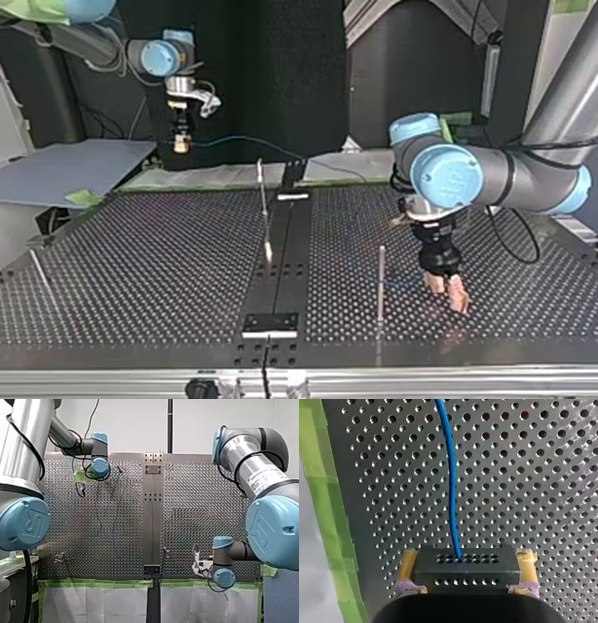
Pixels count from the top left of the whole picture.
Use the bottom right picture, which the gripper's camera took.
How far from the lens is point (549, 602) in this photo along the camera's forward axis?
0.436 metres

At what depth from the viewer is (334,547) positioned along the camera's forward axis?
423mm

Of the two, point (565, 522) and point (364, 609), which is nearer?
point (565, 522)

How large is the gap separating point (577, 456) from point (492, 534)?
14.3cm

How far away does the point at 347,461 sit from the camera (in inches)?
13.84

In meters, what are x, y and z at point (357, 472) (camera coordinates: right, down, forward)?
(-0.107, -0.046, 0.357)

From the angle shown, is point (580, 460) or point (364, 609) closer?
point (580, 460)

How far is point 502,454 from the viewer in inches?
13.12

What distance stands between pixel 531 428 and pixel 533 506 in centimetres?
9.6

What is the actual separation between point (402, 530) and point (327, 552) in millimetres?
121

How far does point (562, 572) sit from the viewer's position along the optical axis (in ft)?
1.326

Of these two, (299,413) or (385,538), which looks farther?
(385,538)

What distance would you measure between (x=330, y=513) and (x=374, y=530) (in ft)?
0.194

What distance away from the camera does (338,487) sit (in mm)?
372

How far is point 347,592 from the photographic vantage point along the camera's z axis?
46.8 cm

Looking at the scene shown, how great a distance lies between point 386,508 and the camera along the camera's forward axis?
383mm

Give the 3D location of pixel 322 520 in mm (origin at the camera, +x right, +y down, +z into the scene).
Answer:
(-166, 12, 400)
